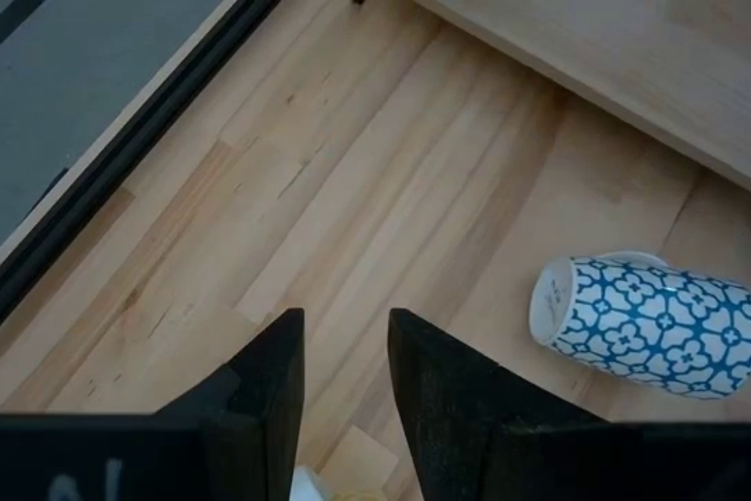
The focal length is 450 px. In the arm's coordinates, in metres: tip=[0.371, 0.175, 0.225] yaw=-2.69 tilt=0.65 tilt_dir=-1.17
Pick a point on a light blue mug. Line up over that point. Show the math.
Light blue mug: pixel (651, 320)
Going straight down, the gripper lands at: (317, 376)
Error right in the picture ≈ 0.200 m
Error up in the picture ≈ 0.028 m
Picture right, in the arm's axes = (cos(yaw), sin(yaw)) = (cos(-2.69), sin(-2.69)) = (-0.900, -0.436)
Picture up, in the arm's axes = (-sin(yaw), cos(yaw)) = (0.436, -0.900)
Move = error right × picture right + error up × picture up = 0.200 × (-0.900, -0.436) + 0.028 × (0.436, -0.900) = (-0.168, -0.112) m
Target = tip + move = (0.371, 0.175) + (-0.168, -0.112) = (0.203, 0.063) m
Length of the move = √((-0.168)² + (-0.112)²) = 0.202 m
Already lined up (within 0.02 m)? 0.202 ≥ 0.02, so no
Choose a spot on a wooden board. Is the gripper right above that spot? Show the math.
Wooden board: pixel (654, 57)
Going straight down, the gripper lands at: (317, 376)
Error right in the picture ≈ 0.264 m
Error up in the picture ≈ 0.240 m
Picture right, in the arm's axes = (cos(yaw), sin(yaw)) = (cos(-2.69), sin(-2.69)) = (-0.900, -0.436)
Picture up, in the arm's axes = (-sin(yaw), cos(yaw)) = (0.436, -0.900)
Move = error right × picture right + error up × picture up = 0.264 × (-0.900, -0.436) + 0.240 × (0.436, -0.900) = (-0.133, -0.331) m
Target = tip + move = (0.371, 0.175) + (-0.133, -0.331) = (0.238, -0.156) m
Length of the move = √((-0.133)² + (-0.331)²) = 0.357 m
Lined up (within 0.02 m)? 0.357 ≥ 0.02, so no
